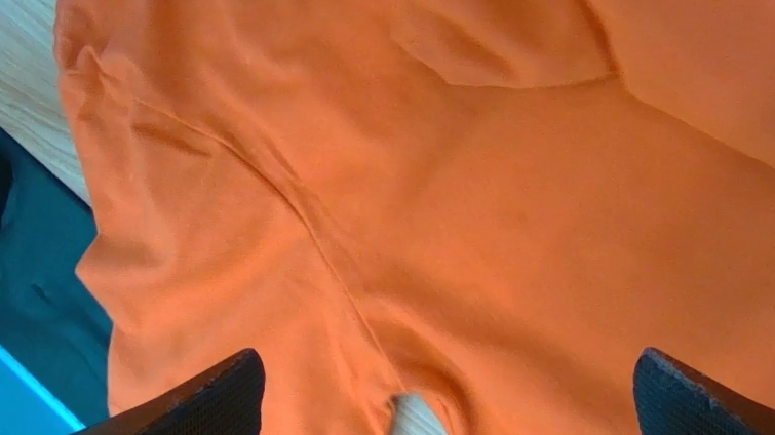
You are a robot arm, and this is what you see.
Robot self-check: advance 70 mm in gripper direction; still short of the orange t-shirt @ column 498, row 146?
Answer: Yes.
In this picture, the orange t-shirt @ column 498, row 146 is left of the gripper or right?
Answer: From what I can see, right.
